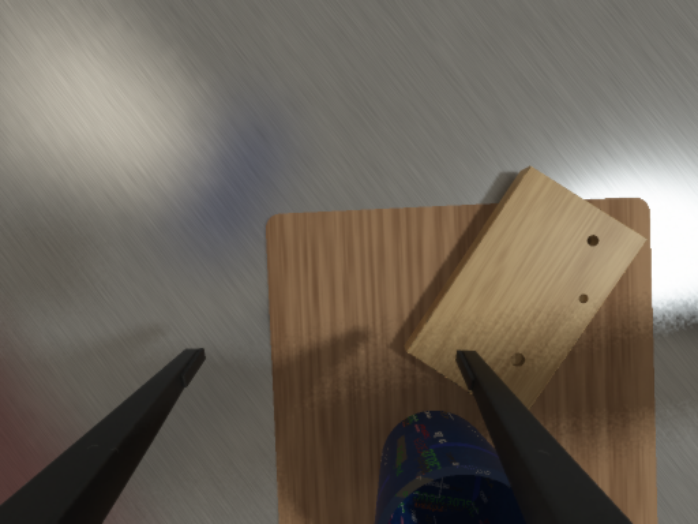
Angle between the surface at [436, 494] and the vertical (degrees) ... 90°
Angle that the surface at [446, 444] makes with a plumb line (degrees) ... 6°
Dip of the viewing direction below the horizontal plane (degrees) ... 87°
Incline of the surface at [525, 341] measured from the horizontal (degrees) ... 0°
